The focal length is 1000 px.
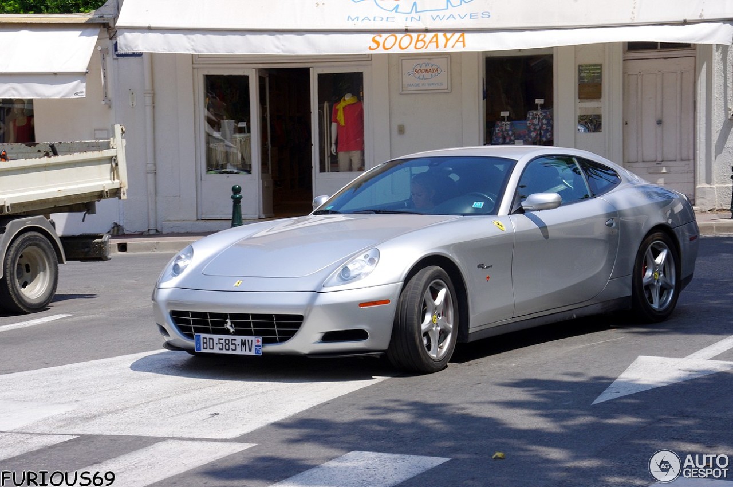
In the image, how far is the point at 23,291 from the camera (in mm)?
10008

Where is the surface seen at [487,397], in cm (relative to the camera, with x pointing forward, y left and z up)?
(554, -66, -85)

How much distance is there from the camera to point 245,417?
5234 millimetres

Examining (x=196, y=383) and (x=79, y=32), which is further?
(x=79, y=32)

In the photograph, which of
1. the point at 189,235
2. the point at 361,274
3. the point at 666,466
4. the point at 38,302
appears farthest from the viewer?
the point at 189,235

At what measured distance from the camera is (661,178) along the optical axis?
18281mm

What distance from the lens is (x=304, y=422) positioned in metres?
5.12

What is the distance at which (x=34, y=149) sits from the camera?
433 inches

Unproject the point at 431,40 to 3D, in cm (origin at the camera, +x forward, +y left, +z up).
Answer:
(1712, -111, 345)

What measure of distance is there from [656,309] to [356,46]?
10402 millimetres

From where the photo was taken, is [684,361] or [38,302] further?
[38,302]

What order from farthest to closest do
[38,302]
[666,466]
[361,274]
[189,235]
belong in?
1. [189,235]
2. [38,302]
3. [361,274]
4. [666,466]

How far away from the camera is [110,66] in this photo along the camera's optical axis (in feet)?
61.2

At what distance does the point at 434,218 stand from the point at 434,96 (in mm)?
12219

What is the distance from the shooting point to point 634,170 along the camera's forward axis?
722 inches

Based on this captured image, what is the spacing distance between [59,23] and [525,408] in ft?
49.6

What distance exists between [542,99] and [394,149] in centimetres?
288

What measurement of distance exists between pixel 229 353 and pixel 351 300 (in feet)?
2.76

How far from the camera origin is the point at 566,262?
23.2 feet

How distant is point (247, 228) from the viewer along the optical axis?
698 cm

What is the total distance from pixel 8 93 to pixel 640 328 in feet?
43.7

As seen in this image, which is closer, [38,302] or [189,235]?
[38,302]

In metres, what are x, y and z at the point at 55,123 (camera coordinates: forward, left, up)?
(18.91, 5.84, 2.26)
